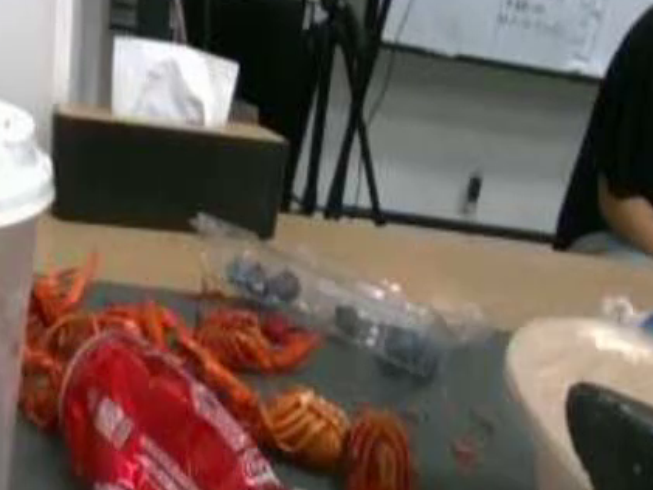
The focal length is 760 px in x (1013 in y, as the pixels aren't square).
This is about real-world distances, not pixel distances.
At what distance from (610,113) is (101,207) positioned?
158.8 cm

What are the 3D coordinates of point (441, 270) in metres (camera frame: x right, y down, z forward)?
(0.113, 0.022, 0.814)

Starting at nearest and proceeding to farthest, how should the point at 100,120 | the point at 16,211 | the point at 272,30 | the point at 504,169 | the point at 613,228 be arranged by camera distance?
the point at 16,211 < the point at 100,120 < the point at 613,228 < the point at 272,30 < the point at 504,169

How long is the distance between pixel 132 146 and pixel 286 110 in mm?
2032

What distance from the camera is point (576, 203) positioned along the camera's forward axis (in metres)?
2.122

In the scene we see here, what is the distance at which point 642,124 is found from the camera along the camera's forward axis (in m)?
1.959

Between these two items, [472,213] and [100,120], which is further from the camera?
[472,213]

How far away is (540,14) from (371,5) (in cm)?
98.2

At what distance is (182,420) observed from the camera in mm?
324

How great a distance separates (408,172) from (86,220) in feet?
8.069

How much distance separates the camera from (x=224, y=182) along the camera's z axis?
755 mm

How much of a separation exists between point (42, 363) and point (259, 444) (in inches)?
5.14

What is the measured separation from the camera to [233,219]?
2.513 feet

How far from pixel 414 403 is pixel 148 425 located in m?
0.241

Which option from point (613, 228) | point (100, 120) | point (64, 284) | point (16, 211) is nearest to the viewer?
point (16, 211)

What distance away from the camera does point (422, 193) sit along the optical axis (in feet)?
10.322

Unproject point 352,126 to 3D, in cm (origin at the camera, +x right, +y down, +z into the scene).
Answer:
(6.7, -26.5, 240.5)

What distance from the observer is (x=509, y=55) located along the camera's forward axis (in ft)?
9.323

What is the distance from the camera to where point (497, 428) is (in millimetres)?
521

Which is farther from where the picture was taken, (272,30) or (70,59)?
(272,30)

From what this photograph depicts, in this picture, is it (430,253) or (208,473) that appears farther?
(430,253)

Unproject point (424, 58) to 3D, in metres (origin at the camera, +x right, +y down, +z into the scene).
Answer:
(0.342, -0.510, 2.998)

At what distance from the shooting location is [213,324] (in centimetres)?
51.0
